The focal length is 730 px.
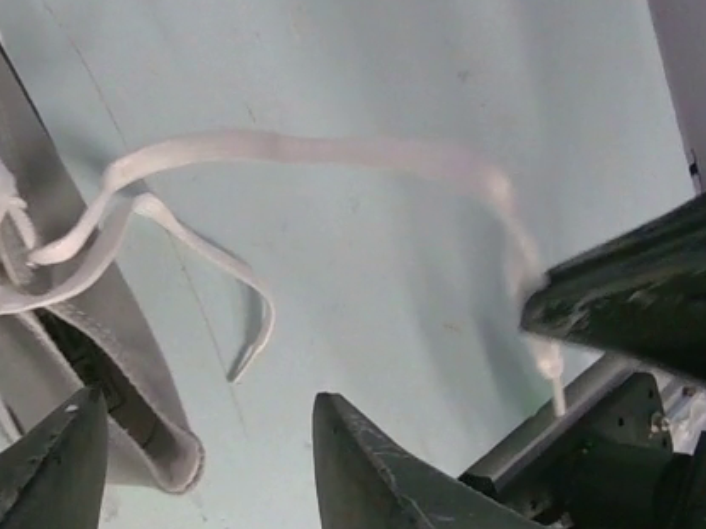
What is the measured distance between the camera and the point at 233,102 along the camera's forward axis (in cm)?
34.6

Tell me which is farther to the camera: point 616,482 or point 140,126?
point 616,482

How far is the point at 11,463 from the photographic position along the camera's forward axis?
0.096m

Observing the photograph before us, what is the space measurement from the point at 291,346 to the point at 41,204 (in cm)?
15.8

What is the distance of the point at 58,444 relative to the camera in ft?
0.338

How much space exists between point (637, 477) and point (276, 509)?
21.8 cm

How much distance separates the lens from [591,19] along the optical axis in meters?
0.539

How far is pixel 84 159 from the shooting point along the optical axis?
0.295 meters

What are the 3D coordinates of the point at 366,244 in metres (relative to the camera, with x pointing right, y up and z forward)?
(0.005, 0.010, 0.396)

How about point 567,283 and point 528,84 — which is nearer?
point 567,283

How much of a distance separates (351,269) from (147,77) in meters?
0.142

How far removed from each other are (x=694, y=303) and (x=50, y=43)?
24.8cm

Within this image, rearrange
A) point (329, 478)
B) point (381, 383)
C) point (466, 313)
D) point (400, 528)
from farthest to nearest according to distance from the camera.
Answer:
point (466, 313) > point (381, 383) > point (329, 478) > point (400, 528)

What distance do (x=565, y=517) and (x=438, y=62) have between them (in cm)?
28.2

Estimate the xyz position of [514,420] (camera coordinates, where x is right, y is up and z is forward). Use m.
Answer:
(0.096, -0.097, 0.467)

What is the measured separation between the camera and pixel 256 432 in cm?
34.3

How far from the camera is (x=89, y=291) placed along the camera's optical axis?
23.9cm

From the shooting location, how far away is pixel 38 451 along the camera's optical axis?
10.0 centimetres

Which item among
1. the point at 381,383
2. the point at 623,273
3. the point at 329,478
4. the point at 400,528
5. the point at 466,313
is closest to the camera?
the point at 400,528

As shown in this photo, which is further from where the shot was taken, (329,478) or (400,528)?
(329,478)

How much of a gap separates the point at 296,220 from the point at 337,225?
26 mm

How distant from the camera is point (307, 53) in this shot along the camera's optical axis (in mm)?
377

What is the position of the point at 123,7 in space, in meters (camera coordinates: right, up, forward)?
(-0.100, 0.112, 0.312)
